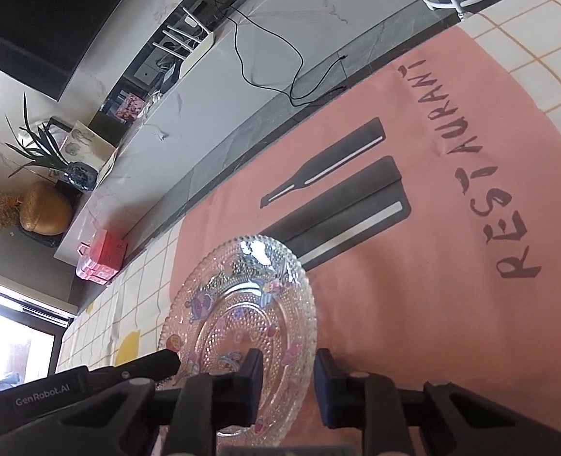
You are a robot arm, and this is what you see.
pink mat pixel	x=464, y=333
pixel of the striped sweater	Not in this picture
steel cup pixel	Not visible
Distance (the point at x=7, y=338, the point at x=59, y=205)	1.288 metres
